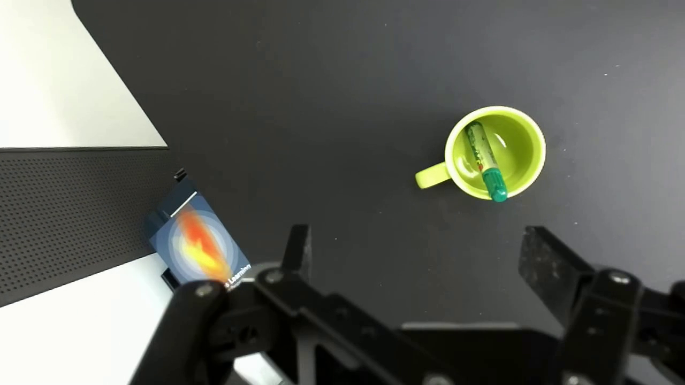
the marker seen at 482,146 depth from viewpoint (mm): 395
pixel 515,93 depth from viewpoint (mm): 437
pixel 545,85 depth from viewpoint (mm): 427
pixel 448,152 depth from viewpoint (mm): 372
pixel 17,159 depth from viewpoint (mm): 811
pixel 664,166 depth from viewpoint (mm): 407
